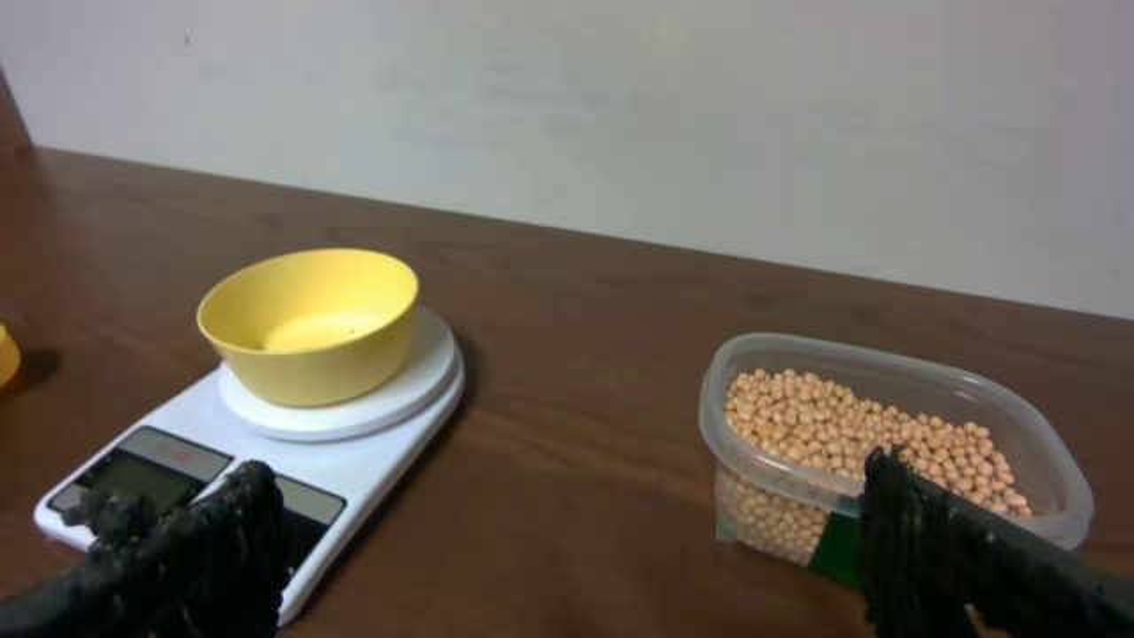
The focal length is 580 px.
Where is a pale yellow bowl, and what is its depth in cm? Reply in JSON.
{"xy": [305, 319], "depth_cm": 37.0}
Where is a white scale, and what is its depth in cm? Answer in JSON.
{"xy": [341, 449], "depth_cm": 30.8}
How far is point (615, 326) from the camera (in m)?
0.468
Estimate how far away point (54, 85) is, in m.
0.780
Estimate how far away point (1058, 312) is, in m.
0.505
